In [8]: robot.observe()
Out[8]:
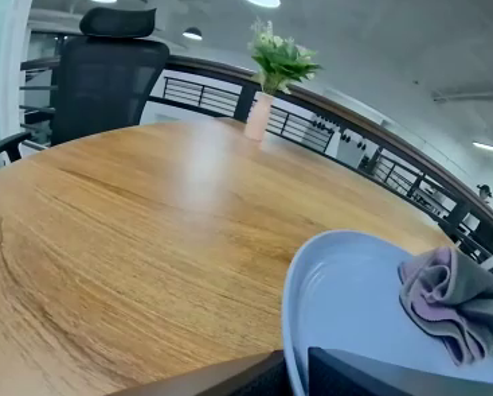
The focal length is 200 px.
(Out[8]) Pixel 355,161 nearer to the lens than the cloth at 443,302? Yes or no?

No

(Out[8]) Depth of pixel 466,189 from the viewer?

Somewhere near 0.680 m.

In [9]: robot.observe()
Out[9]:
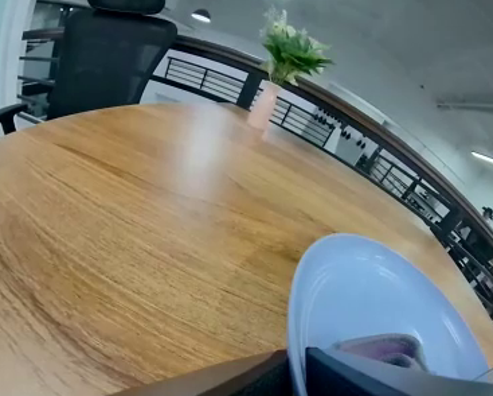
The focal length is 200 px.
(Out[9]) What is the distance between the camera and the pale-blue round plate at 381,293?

Looks like 0.143 m.

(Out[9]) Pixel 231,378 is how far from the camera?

Somewhere near 0.061 m.

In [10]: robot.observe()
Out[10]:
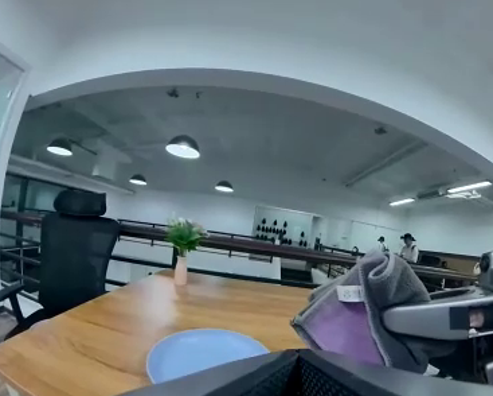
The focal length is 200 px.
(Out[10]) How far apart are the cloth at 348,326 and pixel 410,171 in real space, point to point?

Just about 5.098 m.

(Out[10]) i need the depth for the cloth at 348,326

Close to 0.160 m.

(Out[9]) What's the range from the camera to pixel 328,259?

That's 0.153 m.

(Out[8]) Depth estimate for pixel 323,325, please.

Roughly 0.111 m from the viewpoint.

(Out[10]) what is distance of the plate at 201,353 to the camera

About 0.371 m from the camera.

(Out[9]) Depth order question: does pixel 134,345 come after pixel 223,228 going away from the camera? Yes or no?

No

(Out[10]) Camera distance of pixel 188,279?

The depth is 0.980 m.

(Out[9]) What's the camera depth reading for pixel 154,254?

About 0.125 m from the camera.

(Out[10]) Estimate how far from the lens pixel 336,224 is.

Roughly 4.806 m.

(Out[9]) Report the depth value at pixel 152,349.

Looks like 0.077 m.

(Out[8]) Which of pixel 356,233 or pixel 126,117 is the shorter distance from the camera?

Pixel 356,233 is the nearer one.

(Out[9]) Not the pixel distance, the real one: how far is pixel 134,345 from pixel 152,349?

approx 0.009 m

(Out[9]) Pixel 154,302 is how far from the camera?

Pixel 154,302 sits about 0.099 m away.

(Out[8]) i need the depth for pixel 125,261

Roughly 0.127 m.

